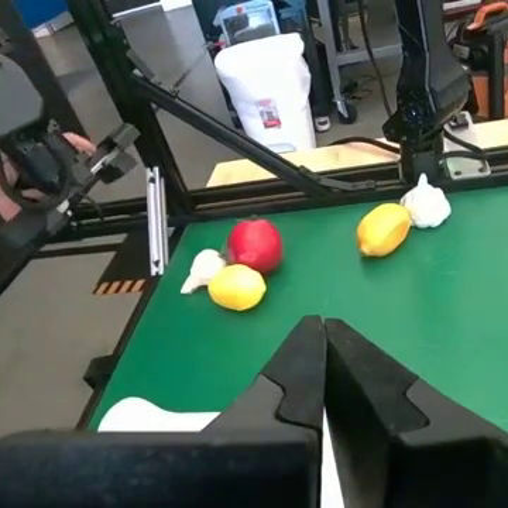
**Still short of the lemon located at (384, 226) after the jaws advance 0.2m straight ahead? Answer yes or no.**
yes

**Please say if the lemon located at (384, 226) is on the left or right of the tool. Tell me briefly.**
Confirmed: right.

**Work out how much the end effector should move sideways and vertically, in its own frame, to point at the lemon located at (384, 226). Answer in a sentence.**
Go 0.103m right and 0.097m down.

